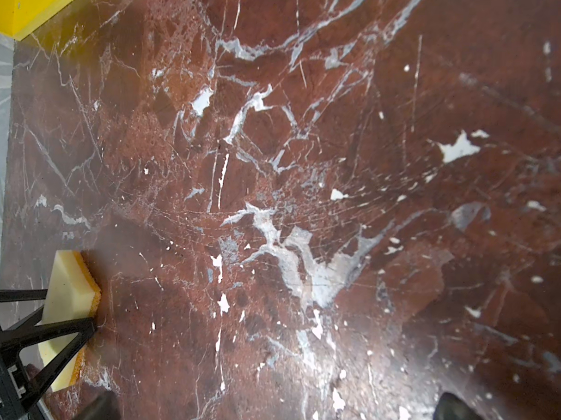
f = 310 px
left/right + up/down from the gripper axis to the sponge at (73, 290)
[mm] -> 187 to the left; 96 down
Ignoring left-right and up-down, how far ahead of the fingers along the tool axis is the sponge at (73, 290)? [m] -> 0.181
